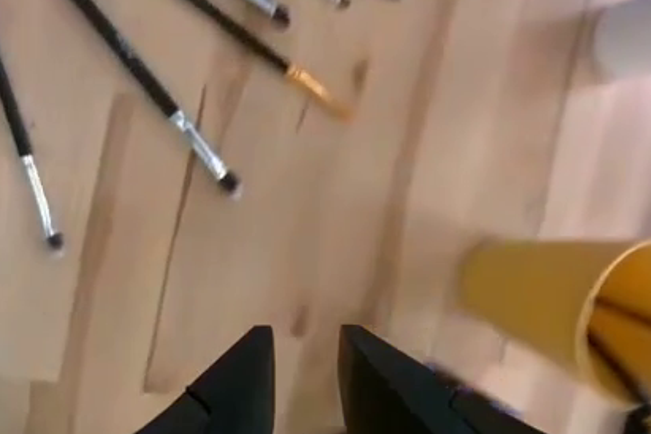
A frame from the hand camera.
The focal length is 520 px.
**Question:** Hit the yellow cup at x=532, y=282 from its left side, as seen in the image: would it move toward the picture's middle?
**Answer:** No

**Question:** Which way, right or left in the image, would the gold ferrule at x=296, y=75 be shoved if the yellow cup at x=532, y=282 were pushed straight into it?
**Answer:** Left

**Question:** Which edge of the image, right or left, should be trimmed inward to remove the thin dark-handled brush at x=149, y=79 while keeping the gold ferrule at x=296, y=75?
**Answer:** Left

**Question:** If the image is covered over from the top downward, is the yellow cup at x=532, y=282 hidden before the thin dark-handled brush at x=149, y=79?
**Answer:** No

